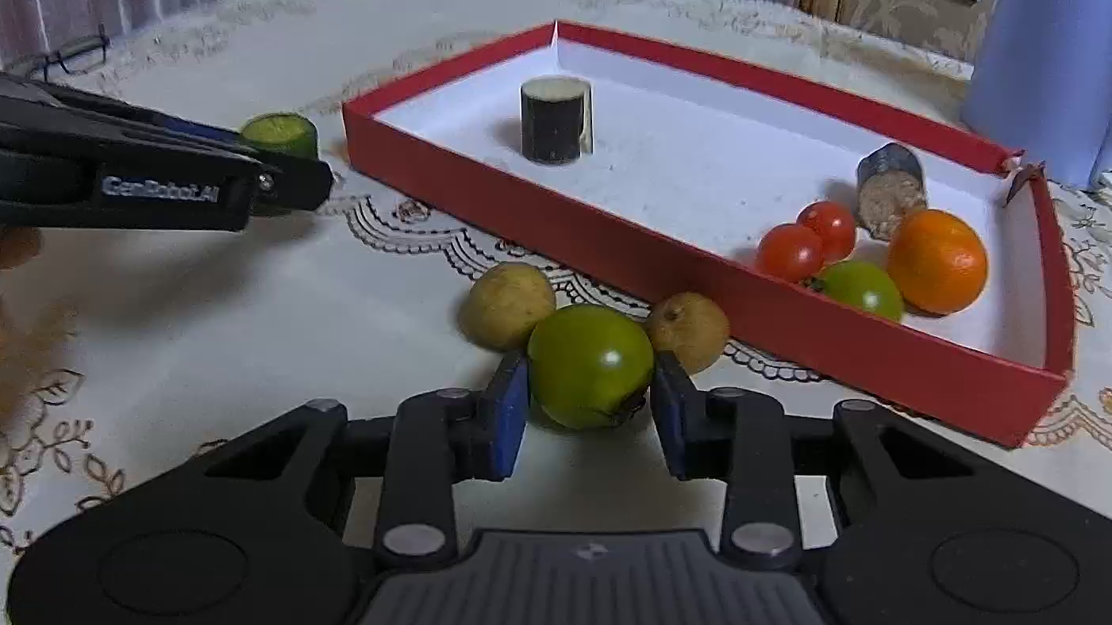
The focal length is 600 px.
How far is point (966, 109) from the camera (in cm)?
40.5
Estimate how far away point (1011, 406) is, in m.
0.148
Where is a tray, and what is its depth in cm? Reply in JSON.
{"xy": [713, 151], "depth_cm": 30.7}
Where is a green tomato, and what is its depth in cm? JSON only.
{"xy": [589, 354], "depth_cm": 13.2}
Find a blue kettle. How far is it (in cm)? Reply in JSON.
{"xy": [1065, 51], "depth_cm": 30.0}
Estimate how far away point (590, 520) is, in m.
0.139
